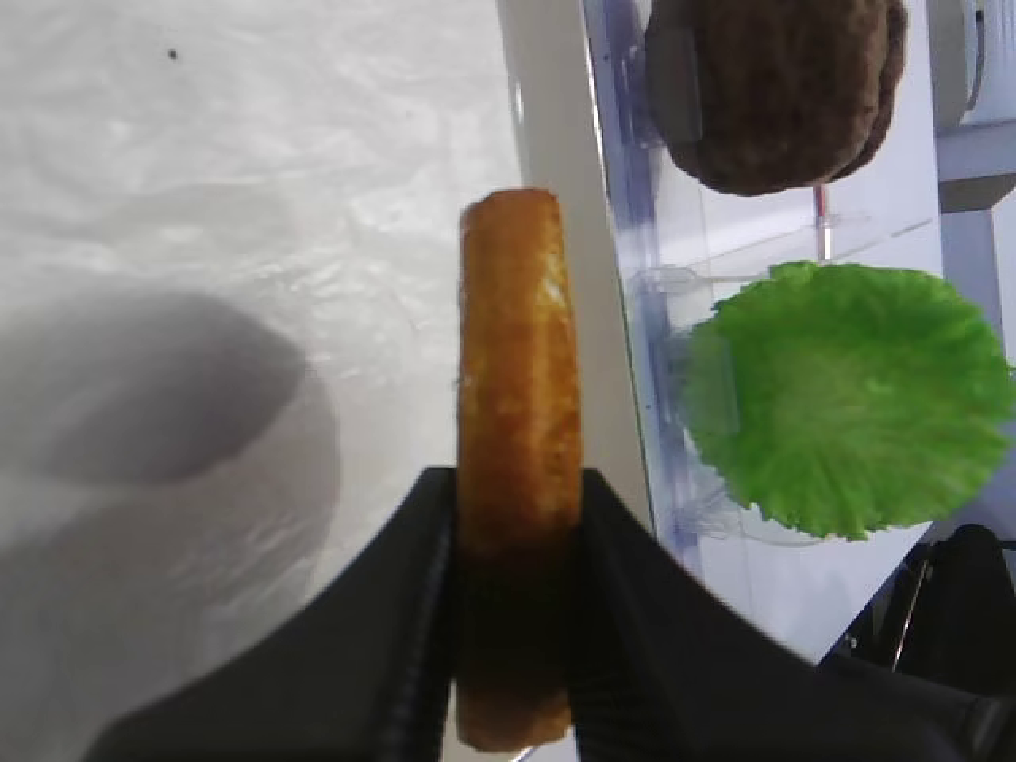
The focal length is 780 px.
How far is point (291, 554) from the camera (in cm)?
20.1
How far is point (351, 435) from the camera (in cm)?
21.3
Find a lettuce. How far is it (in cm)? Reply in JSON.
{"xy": [873, 389], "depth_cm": 29.2}
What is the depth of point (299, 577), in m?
0.203
